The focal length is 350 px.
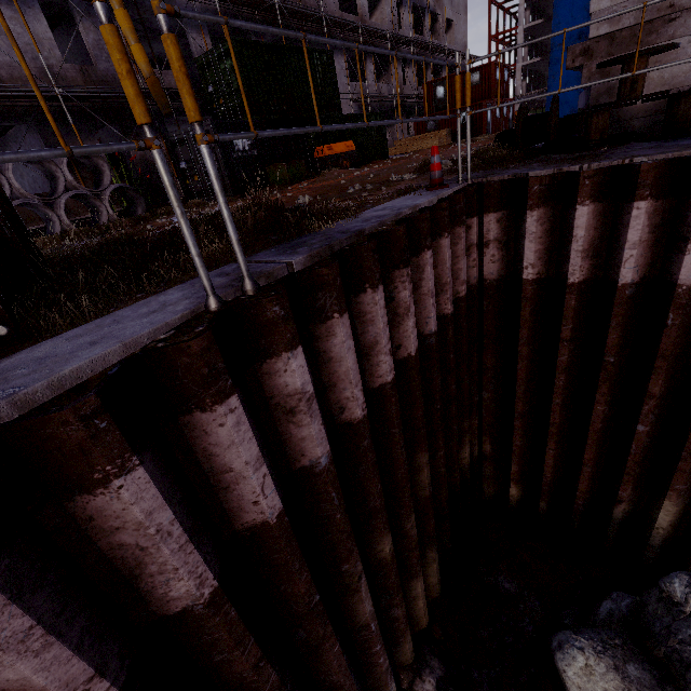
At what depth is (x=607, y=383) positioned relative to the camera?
181 inches

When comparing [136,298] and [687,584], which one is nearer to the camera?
[136,298]

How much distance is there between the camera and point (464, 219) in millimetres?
4059

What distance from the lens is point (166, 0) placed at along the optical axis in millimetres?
15266

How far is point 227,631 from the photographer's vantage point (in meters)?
1.91

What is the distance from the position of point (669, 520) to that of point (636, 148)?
5224 mm

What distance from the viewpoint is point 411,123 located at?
33969 mm

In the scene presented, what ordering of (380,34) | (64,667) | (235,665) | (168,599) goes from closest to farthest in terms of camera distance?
1. (64,667)
2. (168,599)
3. (235,665)
4. (380,34)

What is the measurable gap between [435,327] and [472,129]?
3137 centimetres

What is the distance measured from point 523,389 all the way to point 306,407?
4338mm

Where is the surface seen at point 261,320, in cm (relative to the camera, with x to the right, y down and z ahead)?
(-46, -14, 188)

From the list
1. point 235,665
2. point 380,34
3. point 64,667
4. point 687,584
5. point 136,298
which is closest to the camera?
point 64,667

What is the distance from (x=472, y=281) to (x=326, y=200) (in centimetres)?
296

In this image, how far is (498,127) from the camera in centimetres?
3050

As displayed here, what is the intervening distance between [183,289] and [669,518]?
23.1 feet

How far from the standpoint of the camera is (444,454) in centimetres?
470

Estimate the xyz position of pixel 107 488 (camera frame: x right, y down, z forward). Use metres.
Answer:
(-0.92, 0.55, 1.33)

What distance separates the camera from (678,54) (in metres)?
4.94

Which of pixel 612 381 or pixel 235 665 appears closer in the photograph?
pixel 235 665

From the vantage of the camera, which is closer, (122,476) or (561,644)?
(122,476)

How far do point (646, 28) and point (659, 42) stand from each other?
279mm

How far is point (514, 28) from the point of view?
153 feet

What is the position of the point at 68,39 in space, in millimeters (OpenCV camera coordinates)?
(-12700, -14037, 15844)
